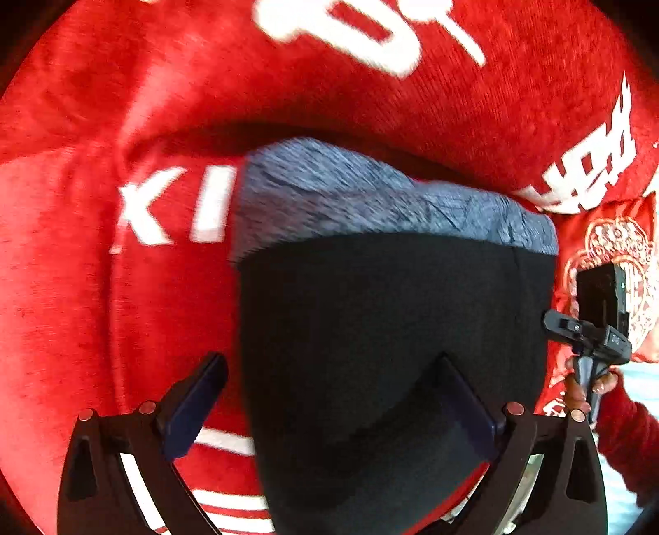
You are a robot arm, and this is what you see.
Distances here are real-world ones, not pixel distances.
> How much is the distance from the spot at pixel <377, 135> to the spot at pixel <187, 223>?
About 4.6 inches.
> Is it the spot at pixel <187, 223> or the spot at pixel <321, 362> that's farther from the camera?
The spot at pixel <187, 223> is the farther one.
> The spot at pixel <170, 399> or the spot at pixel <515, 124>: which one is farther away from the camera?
The spot at pixel <515, 124> lies farther out.
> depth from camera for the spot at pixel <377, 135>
The camera is 4.7 inches from the spot at pixel <377, 135>.
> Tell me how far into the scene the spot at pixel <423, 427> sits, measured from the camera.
It's 4.2 inches away.
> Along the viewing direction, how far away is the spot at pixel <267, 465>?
Around 4.0 inches.
